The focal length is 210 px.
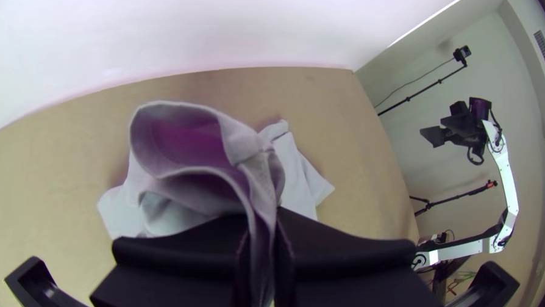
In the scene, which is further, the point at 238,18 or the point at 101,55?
the point at 238,18

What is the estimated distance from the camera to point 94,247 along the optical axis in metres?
0.18

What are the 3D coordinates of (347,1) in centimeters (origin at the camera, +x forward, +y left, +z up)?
(36.9, -17.6, 34.9)

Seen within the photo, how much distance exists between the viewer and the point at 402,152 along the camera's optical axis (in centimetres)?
182.9

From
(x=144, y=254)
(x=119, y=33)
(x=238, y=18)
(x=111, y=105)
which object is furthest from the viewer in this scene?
(x=238, y=18)

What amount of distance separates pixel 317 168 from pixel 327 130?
4.56 inches

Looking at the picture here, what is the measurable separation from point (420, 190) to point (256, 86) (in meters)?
2.10

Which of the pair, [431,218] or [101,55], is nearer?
[101,55]

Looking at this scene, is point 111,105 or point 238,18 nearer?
point 111,105

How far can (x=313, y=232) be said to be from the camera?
0.06 m

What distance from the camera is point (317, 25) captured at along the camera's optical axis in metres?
0.43

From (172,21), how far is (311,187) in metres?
0.38

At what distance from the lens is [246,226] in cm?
7.0

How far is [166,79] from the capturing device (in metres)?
0.32

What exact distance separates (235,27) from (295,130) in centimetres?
24.8

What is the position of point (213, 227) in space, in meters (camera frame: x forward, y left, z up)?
(0.065, 0.019, -0.025)

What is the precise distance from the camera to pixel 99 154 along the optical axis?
0.23 meters

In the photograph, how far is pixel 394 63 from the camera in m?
1.41

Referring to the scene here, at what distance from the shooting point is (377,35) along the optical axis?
0.62 metres

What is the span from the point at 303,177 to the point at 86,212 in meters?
0.37

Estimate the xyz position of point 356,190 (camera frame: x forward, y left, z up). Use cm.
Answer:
(51.3, -21.8, -9.6)

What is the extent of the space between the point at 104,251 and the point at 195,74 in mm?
339

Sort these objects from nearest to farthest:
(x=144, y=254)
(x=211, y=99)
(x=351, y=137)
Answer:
1. (x=144, y=254)
2. (x=211, y=99)
3. (x=351, y=137)
